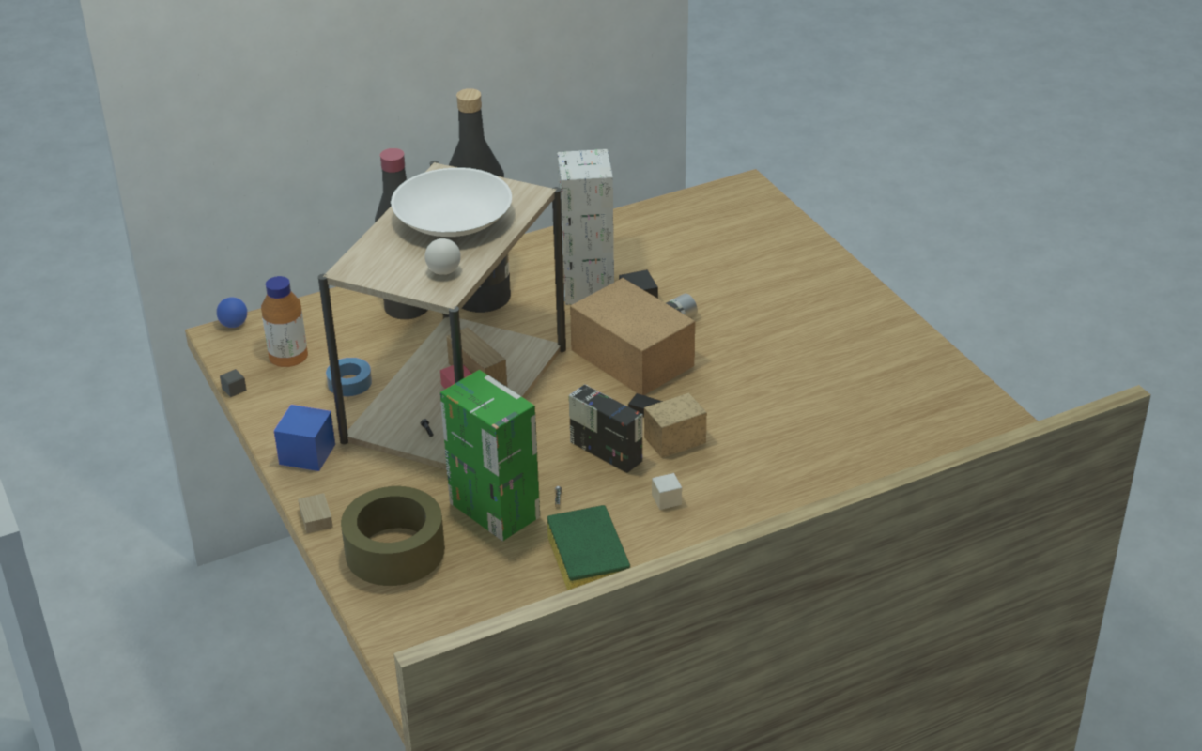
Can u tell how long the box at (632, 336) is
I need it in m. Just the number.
0.16
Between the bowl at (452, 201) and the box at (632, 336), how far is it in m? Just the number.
0.28
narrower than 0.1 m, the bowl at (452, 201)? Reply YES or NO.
NO.
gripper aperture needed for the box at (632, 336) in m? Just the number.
0.11
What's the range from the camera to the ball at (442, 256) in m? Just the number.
1.99
